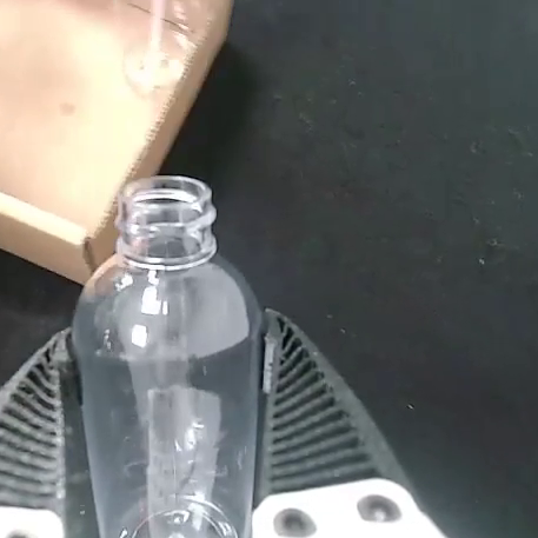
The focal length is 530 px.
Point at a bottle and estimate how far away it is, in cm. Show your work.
Position in the image: (166, 330)
Edge pixels: (79, 367), (259, 367)
Size in pixels = 259 - 79 = 180 px
Real size: about 4.0 cm
Distance = focal length * real size / size in pixels = 530 * 4.0 / 180 = 11.8 cm
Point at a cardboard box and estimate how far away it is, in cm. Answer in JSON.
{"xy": [44, 130], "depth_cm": 24.5}
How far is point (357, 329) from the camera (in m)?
0.225
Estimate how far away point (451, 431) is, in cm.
21.5
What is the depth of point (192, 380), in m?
0.113
